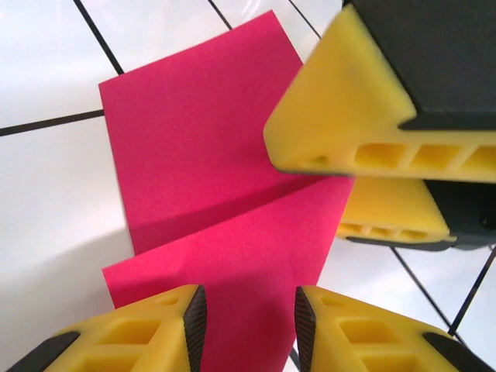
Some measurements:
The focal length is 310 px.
<question>fingertips to the pink paper seen at (250, 260), forward component along the tool axis only?</question>
<answer>Approximately 0.016 m</answer>
<question>what's the in-plane offset to the pink paper seen at (250, 260) from the tool tip's line</question>
<answer>Left by 0.000 m; up by 0.002 m</answer>
